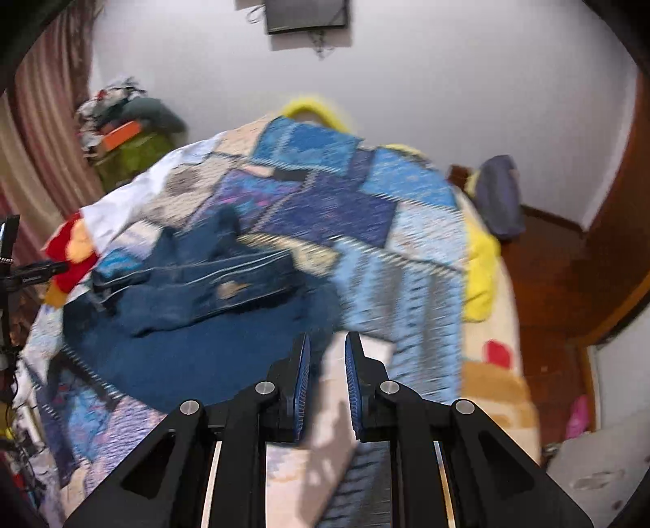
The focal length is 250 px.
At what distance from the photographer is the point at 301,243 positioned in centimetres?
34.5

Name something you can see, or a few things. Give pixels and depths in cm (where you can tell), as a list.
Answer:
- jacket [195,284]
- wooden floor [569,276]
- yellow blanket [479,260]: 34.7 cm
- quilt [406,252]: 35.5 cm

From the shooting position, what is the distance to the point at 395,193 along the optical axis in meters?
0.459

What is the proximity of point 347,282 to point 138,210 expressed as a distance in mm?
633

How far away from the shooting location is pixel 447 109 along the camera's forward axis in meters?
1.013

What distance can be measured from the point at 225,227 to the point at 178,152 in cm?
59.1

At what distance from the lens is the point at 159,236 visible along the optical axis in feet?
1.220

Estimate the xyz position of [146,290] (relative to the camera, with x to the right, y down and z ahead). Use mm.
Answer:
(-287, 26, 319)

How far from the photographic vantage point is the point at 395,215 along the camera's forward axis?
1.354 feet

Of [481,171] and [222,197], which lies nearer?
[222,197]

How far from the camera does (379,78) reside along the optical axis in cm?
97.1

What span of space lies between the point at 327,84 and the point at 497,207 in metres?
1.115

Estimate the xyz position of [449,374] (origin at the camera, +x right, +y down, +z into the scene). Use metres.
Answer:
(0.129, 0.107, 0.227)

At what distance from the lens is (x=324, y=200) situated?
43.0cm

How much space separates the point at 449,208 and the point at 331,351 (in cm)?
34.4

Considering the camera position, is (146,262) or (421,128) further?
(421,128)

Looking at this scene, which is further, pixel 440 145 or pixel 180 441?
pixel 440 145

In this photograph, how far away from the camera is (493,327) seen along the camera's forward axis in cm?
32.8
